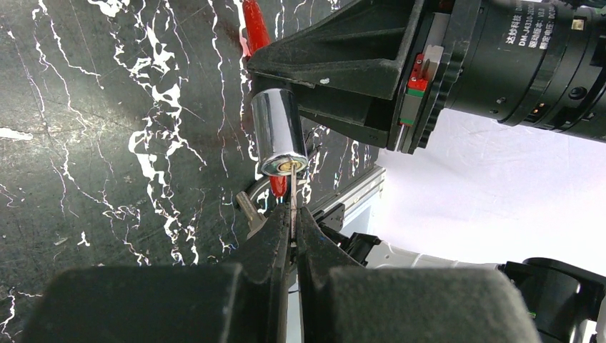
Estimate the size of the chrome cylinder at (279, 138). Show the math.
Actual size ≈ 4.5 cm
Endpoints: (271, 88), (286, 175)
Apparent size = √((286 − 271)² + (175 − 88)²) = 88 px
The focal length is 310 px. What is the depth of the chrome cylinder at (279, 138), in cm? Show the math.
Distance from the camera = focal length × actual size ÷ apparent size = 310 × 4.5 ÷ 88 = 15.9 cm
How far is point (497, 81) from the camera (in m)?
0.143
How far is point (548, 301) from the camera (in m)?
0.293
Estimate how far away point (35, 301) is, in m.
0.256
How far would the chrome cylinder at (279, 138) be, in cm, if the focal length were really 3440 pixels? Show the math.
Distance from the camera = focal length × actual size ÷ apparent size = 3440 × 4.5 ÷ 88 = 175.9 cm
